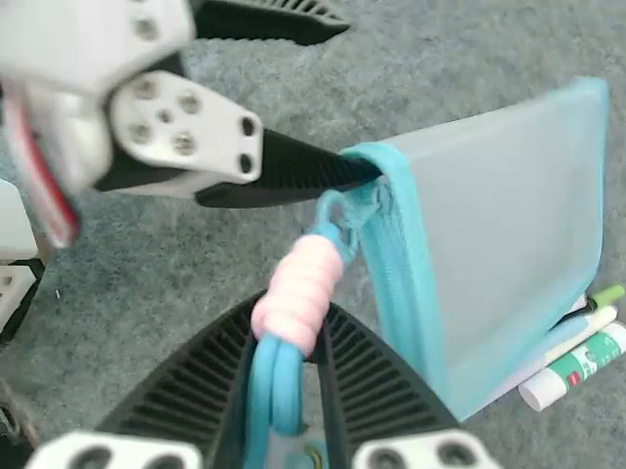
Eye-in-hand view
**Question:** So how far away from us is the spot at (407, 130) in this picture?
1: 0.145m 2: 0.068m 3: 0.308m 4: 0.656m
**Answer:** 3: 0.308m

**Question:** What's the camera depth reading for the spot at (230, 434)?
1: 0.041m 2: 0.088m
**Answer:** 2: 0.088m

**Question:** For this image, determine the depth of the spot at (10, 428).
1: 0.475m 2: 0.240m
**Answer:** 2: 0.240m

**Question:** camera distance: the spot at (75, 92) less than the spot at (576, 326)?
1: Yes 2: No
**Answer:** 1: Yes

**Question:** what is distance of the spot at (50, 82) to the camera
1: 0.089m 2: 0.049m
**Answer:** 1: 0.089m

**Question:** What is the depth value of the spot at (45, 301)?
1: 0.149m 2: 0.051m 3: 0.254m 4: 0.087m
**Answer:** 3: 0.254m

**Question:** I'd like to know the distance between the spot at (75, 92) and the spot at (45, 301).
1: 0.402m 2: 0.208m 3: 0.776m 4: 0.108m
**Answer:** 2: 0.208m

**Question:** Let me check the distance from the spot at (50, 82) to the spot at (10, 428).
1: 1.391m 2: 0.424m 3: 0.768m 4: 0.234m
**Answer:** 4: 0.234m

